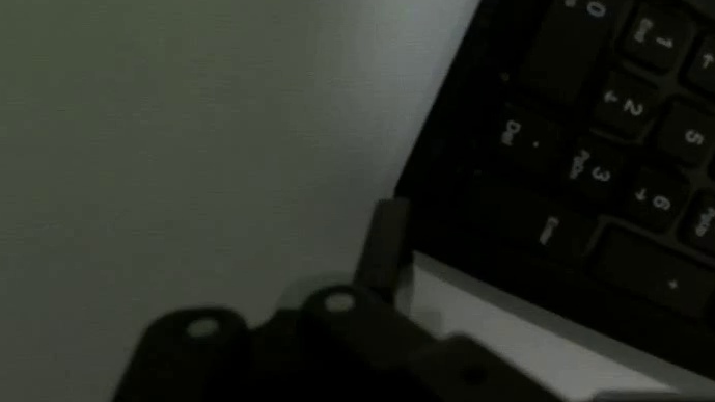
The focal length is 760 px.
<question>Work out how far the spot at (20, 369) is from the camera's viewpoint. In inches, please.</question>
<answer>The depth is 8.5 in.</answer>
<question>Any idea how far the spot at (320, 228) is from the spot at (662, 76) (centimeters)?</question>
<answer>It's about 10.0 cm.</answer>
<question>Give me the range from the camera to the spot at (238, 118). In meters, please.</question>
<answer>Approximately 0.202 m.</answer>
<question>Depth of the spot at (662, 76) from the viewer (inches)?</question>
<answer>Depth: 7.4 in.</answer>
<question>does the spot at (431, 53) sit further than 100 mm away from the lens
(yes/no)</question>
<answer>yes</answer>
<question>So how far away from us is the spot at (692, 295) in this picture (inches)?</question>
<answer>7.8 in, roughly.</answer>
